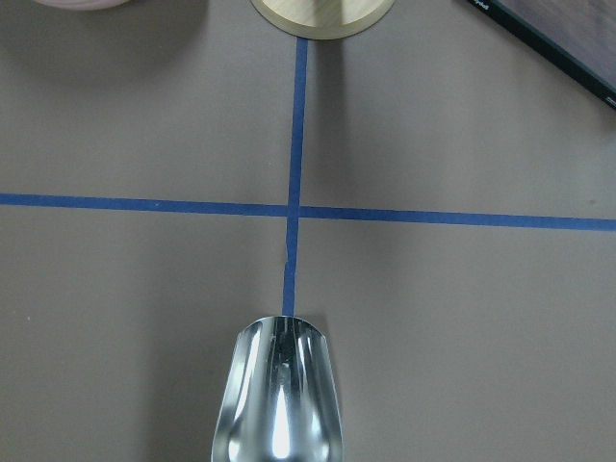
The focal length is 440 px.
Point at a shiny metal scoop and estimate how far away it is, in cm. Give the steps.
Pixel: (279, 416)
Opposite edges: (225, 389), (334, 389)
Span in pixels = 334 - 225 = 109 px
Physical span: about 8.6 cm
Distance = focal length * physical span / span in pixels = 440 * 8.6 / 109 = 34.7 cm
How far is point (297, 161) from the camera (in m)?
0.391
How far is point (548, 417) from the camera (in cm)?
36.8
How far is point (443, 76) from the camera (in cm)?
39.9
